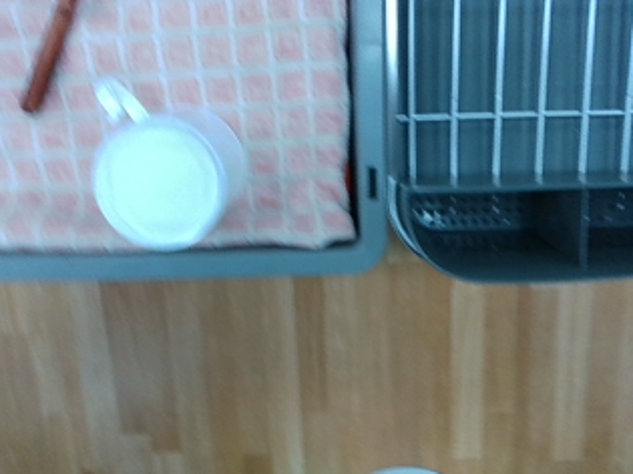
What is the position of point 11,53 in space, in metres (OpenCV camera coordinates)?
(-0.190, -0.115, 0.389)

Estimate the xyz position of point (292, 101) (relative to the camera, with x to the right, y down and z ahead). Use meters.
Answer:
(-0.015, -0.085, 0.384)

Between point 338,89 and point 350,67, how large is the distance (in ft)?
0.055

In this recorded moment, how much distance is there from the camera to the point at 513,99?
0.439 meters

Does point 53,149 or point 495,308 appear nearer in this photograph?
point 53,149

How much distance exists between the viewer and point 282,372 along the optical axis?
535mm

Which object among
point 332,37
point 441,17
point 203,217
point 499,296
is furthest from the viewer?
point 499,296

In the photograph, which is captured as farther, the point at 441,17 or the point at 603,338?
the point at 603,338

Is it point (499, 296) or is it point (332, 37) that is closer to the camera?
point (332, 37)

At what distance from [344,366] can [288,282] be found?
0.296 feet

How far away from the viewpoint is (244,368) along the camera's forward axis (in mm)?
535

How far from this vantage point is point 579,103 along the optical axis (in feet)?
1.431

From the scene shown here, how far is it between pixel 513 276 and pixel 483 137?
133mm

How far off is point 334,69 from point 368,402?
0.300m

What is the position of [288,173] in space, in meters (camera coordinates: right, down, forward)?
(-0.018, -0.041, 0.395)

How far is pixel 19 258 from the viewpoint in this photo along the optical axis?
39.0cm

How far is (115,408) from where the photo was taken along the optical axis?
1.791ft

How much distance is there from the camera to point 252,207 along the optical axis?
40.0 cm

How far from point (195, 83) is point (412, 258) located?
22.9cm

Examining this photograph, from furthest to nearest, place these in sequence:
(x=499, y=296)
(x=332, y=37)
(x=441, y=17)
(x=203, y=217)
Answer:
(x=499, y=296), (x=441, y=17), (x=332, y=37), (x=203, y=217)

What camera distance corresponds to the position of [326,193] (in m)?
0.385

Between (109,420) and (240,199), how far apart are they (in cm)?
27.2

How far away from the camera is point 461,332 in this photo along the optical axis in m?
0.523
